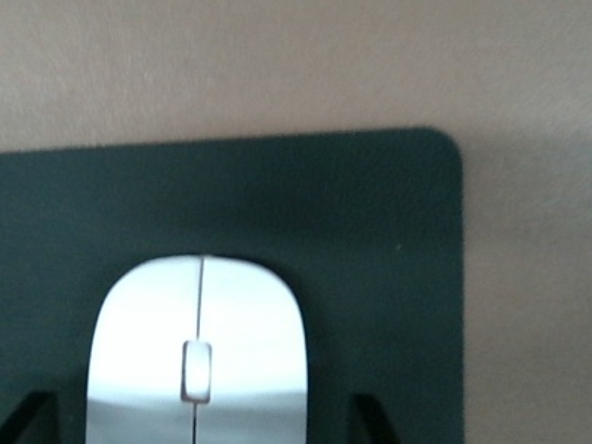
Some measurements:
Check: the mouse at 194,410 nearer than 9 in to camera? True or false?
true

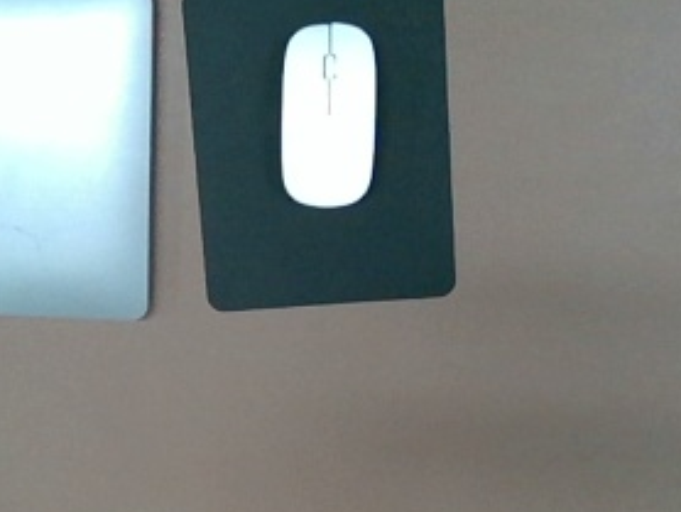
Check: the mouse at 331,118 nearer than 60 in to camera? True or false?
true

